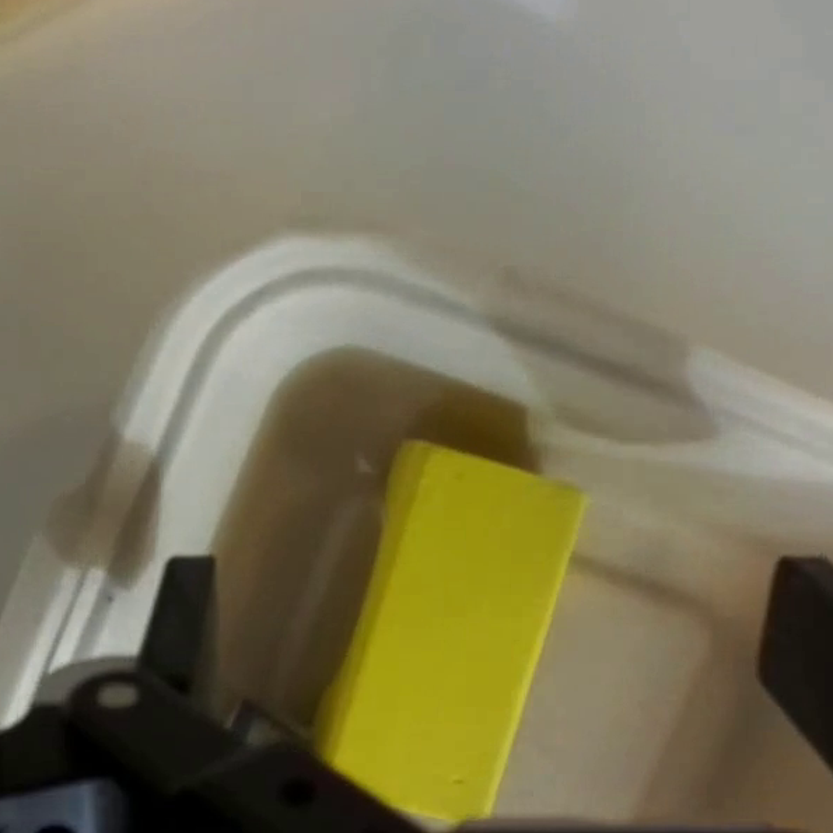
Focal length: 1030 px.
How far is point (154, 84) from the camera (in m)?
0.192
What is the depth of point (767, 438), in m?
0.162
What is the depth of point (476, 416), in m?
0.186
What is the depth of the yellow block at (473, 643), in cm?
16.3
